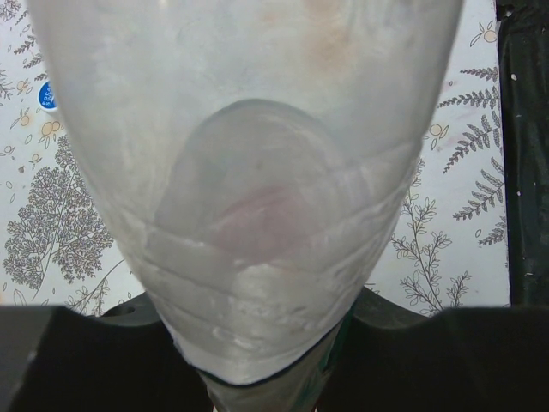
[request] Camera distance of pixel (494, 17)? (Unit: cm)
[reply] 21.8 cm
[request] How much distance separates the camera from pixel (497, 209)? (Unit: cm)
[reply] 19.5 cm
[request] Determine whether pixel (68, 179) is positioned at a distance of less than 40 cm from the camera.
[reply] yes
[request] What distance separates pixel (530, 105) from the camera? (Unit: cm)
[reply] 20.7 cm
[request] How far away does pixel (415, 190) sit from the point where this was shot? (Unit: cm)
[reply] 20.5 cm
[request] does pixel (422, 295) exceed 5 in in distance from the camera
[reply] yes
